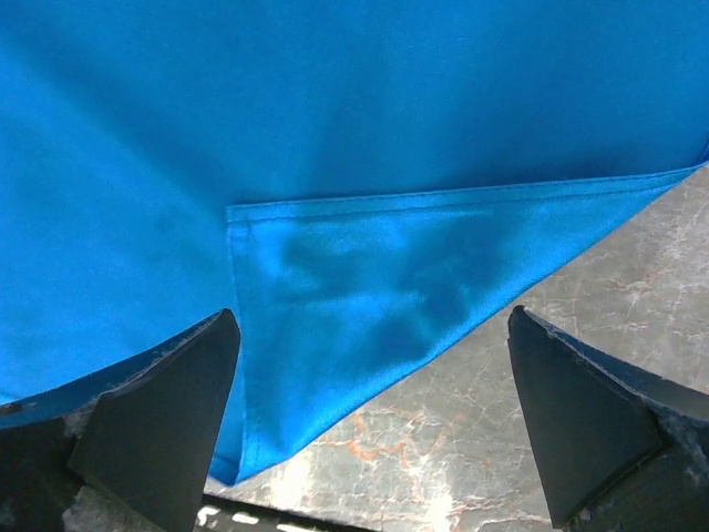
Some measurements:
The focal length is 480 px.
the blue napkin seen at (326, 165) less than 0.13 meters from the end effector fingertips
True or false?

true

